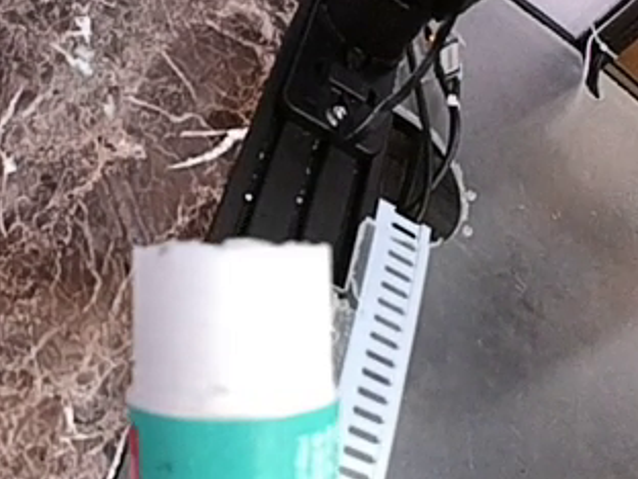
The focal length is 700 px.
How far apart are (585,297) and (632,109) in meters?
0.288

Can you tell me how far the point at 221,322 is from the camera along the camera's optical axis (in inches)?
2.56

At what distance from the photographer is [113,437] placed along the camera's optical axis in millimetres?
278

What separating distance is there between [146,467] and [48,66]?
0.322 meters

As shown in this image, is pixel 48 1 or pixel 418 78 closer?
pixel 48 1

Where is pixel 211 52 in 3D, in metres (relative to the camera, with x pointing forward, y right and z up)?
(0.405, -0.063, 0.112)

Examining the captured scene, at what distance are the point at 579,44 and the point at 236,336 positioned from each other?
69.5 centimetres

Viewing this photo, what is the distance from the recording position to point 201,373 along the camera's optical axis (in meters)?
0.065

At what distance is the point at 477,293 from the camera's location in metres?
0.427

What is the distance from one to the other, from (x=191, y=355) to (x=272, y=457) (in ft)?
0.042

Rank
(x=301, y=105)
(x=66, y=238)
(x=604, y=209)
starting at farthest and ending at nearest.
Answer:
(x=604, y=209)
(x=301, y=105)
(x=66, y=238)

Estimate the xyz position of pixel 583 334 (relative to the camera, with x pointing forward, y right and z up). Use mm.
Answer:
(466, 186, -66)

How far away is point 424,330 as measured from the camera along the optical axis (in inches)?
15.35

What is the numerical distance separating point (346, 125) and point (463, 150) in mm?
105

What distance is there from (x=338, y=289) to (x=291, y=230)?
4.2cm

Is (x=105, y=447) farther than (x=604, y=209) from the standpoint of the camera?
No

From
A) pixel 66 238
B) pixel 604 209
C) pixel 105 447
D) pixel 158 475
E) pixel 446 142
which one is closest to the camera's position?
pixel 158 475

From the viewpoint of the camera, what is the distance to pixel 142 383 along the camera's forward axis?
0.068 meters

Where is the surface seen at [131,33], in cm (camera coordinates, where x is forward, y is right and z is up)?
(38.0, -10.5, 11.8)

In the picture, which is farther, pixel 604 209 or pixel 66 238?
pixel 604 209

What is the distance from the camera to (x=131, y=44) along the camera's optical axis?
0.377m

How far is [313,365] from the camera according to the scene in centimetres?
6.9

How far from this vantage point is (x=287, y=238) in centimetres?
37.3
